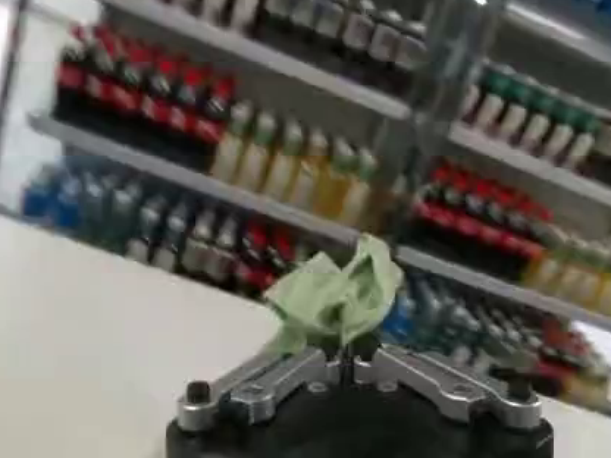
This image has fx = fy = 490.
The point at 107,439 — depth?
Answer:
0.35 m
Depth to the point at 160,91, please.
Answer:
1.20 m
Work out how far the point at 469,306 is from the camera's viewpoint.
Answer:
1.58 m
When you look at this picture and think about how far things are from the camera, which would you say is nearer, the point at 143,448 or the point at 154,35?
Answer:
the point at 143,448
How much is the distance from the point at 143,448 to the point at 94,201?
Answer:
1.01 m
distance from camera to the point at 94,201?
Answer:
1.24 m
